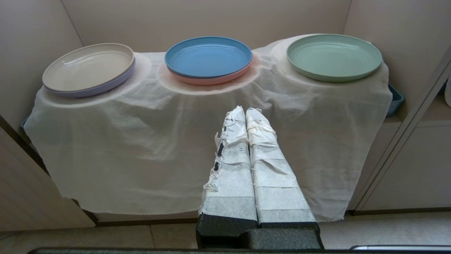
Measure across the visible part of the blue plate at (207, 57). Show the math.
Physical size ~ 19.4 cm
Opposite edges: (165, 57), (252, 57)
Size in the image = 252 - 165 = 87 px
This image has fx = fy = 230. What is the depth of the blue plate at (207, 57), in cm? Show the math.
Distance = focal length * physical size / size in the image = 230 * 19.4 / 87 = 51.3 cm
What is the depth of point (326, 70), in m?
0.489
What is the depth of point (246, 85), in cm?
45.4
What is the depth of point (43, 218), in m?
0.694
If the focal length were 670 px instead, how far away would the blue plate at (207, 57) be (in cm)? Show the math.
Distance = focal length * physical size / size in the image = 670 * 19.4 / 87 = 149.4 cm
